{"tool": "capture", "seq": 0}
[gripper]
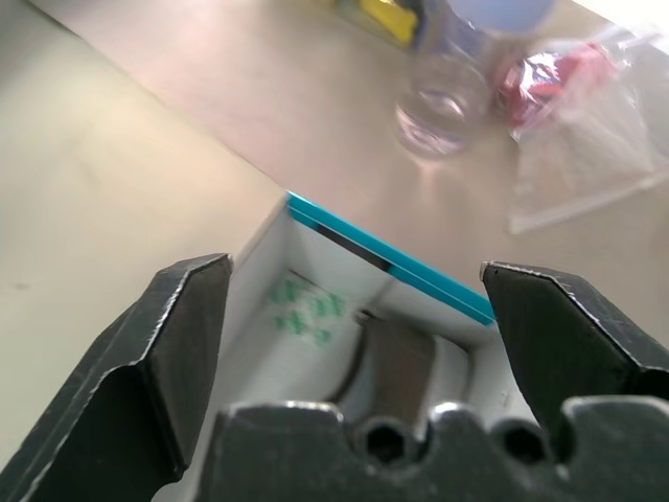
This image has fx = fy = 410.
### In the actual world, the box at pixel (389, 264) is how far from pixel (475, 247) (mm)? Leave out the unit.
115

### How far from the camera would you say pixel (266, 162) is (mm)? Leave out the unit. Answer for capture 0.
309

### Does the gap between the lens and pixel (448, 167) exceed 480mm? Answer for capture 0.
no

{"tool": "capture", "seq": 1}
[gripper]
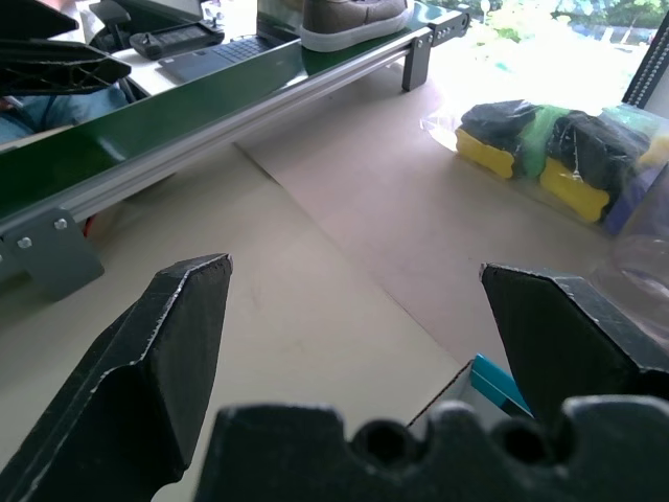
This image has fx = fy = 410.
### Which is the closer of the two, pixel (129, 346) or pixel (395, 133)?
pixel (129, 346)

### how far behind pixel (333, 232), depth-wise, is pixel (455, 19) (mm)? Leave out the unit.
207

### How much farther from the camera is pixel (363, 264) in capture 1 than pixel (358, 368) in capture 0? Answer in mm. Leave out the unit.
87

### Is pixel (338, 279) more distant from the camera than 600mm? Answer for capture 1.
no

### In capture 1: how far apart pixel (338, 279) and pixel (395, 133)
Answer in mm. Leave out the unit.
231

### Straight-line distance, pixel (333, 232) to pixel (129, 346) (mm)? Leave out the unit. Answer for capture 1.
291

